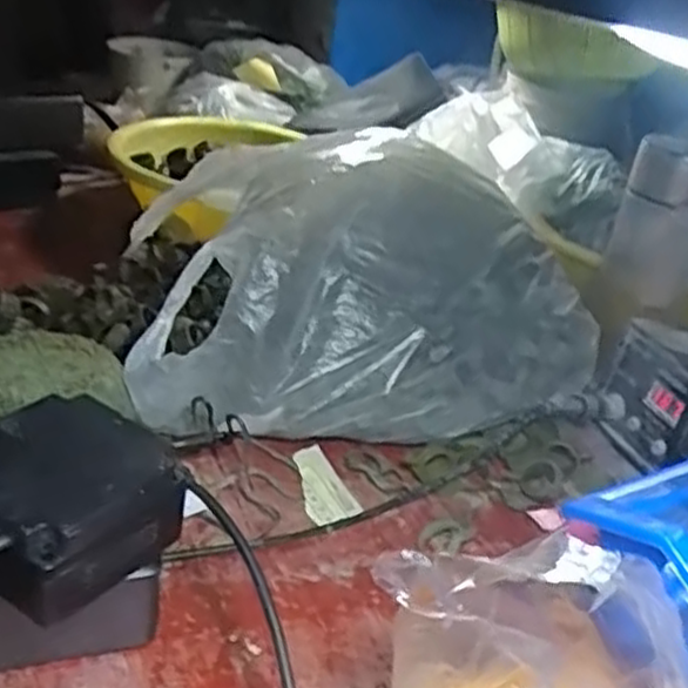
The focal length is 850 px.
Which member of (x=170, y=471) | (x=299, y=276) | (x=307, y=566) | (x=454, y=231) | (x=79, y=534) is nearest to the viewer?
(x=79, y=534)

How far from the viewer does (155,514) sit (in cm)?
34.8

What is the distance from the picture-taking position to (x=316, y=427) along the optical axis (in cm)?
53.5

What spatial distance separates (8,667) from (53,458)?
10.3 cm

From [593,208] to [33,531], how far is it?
0.617 m

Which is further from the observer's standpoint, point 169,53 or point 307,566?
point 169,53

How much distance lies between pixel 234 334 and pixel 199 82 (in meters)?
0.708

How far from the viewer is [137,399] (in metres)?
0.513

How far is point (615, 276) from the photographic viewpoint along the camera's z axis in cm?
64.5

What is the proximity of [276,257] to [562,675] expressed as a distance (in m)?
0.279

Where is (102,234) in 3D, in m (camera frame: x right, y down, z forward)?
(-0.235, -0.106, 0.836)

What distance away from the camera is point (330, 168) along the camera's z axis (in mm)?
542

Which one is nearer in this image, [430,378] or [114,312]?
[430,378]

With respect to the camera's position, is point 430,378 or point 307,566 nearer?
point 307,566

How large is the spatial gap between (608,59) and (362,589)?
64.8 centimetres

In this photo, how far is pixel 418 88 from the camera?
1024 mm

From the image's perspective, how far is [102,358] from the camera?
52.2 cm

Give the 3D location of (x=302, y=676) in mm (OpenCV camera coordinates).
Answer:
(-20, 157, 389)

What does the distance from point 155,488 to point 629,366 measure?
0.374 metres

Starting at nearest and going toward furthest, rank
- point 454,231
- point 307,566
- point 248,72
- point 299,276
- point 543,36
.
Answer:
point 307,566, point 299,276, point 454,231, point 543,36, point 248,72

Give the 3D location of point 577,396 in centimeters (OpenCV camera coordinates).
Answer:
(16.7, 3.8, 60.3)

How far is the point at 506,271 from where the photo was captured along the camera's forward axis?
1.907 feet

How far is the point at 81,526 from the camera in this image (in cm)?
31.6
